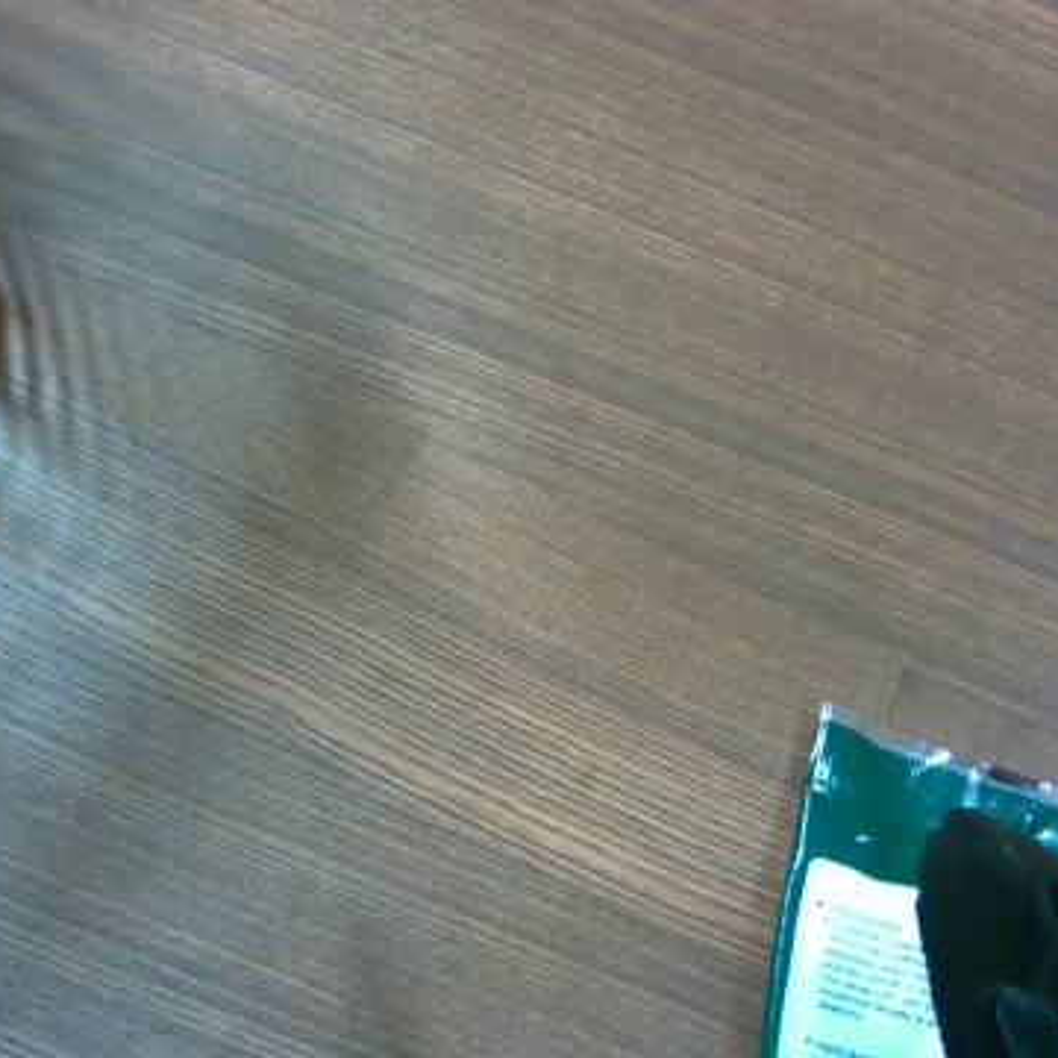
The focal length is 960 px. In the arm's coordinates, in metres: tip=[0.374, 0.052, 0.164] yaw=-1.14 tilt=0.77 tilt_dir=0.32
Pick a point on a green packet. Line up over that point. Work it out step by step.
Green packet: pixel (847, 1003)
Where the gripper would land: (364, 844)
Gap right in the picture ≈ 0.132 m
Gap up in the picture ≈ -0.042 m
Picture right, in the arm's axes = (cos(yaw), sin(yaw)) = (cos(-1.14), sin(-1.14)) = (0.418, -0.909)
Picture up, in the arm's axes = (-sin(yaw), cos(yaw)) = (0.909, 0.418)
Move = gap right · picture right + gap up · picture up = 0.132 · (0.418, -0.909) + (-0.042) · (0.909, 0.418) = (0.017, -0.138) m
New position = tip + move = (0.374, 0.052) + (0.017, -0.138) = (0.391, -0.086) m
Distance to move = √(0.017² + (-0.138)²) = 0.139 m
Lined up to begin with (within 0.02 m)? 0.139 ≥ 0.02, so no
